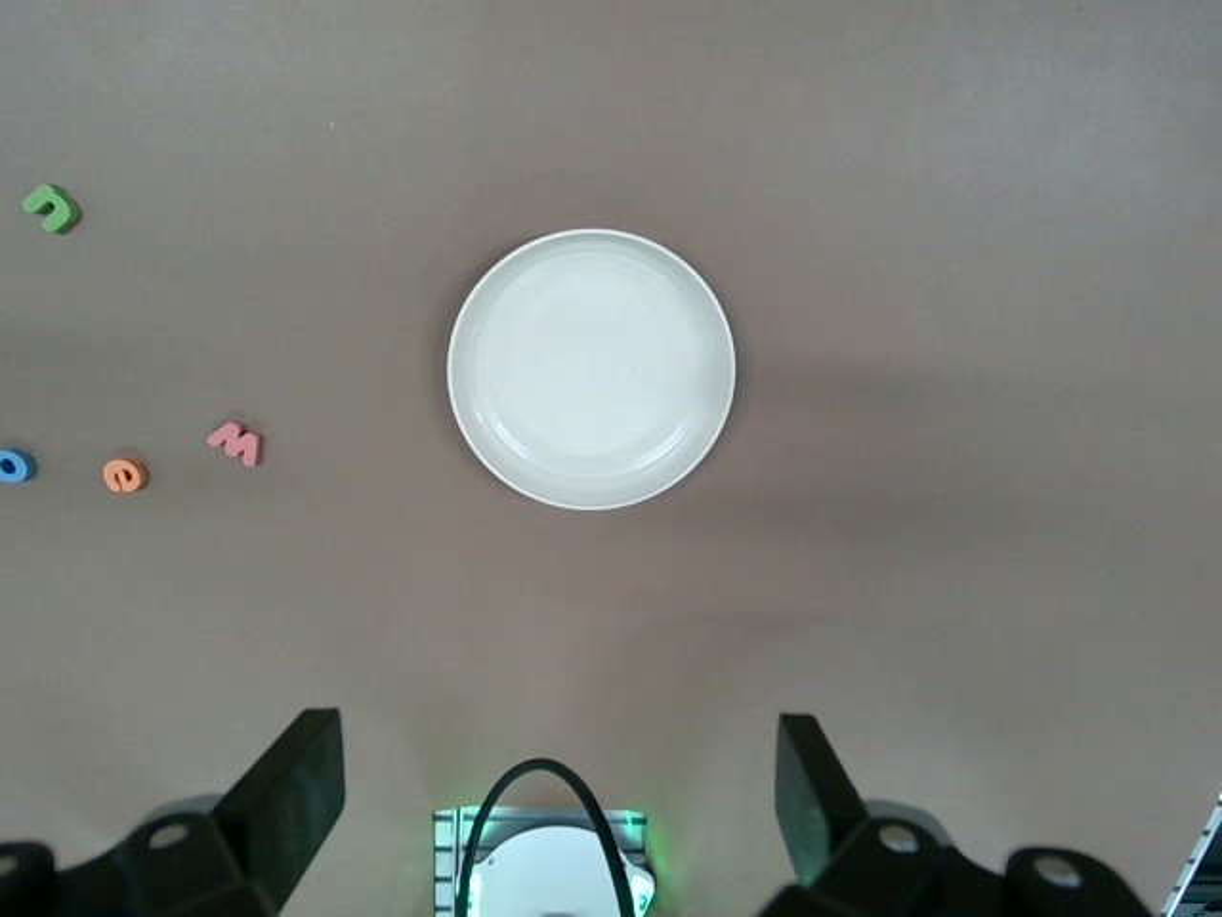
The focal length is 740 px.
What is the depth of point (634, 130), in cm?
47.6
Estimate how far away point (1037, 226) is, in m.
0.514
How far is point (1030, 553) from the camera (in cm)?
60.9
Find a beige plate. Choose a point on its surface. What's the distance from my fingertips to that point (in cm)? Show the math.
Where the fingertips would meet: pixel (567, 730), depth: about 16.4 cm
Beige plate: pixel (594, 371), depth: about 52.9 cm
Forward = object depth - fingertip depth = 52.9 - 16.4 = 36.5 cm
Right of the fingertips: about -0.4 cm
Down from the fingertips: about -12.4 cm
Distance = sqrt(forward^2 + right^2 + down^2) = sqrt(36.5^2 + (-0.4)^2 + (-12.4)^2) = 38.6 cm
